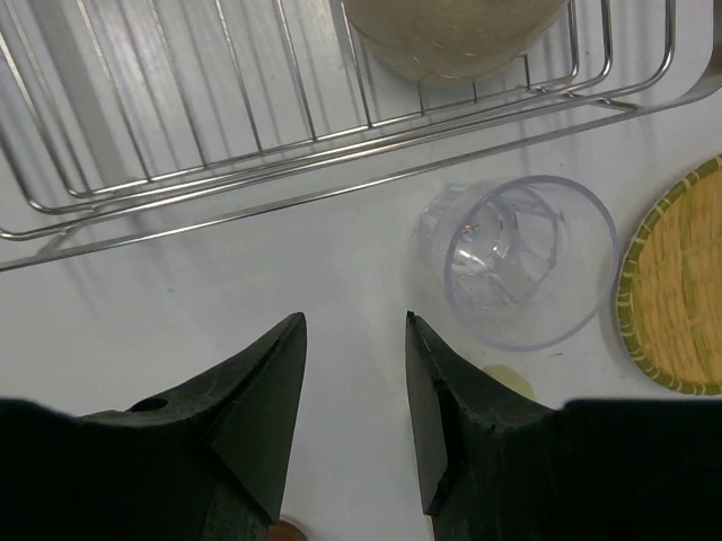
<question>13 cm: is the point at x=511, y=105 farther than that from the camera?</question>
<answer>Yes</answer>
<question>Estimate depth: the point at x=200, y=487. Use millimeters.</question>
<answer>61 mm</answer>
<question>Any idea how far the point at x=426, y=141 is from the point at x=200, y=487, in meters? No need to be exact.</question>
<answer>0.24 m</answer>
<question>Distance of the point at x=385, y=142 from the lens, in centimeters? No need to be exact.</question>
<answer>26 cm</answer>
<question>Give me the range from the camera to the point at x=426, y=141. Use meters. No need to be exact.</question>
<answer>0.27 m</answer>
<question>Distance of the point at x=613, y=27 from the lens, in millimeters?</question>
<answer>261 mm</answer>
